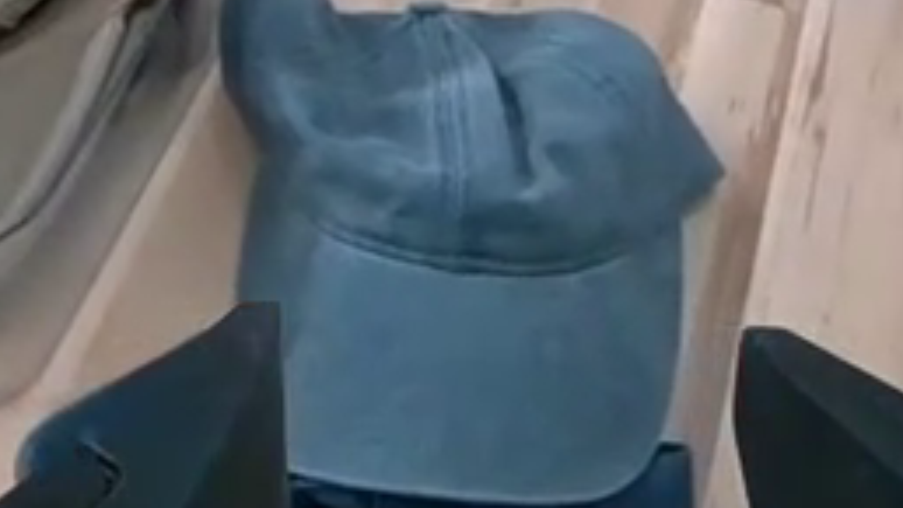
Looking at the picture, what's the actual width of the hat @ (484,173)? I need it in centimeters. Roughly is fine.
16 cm

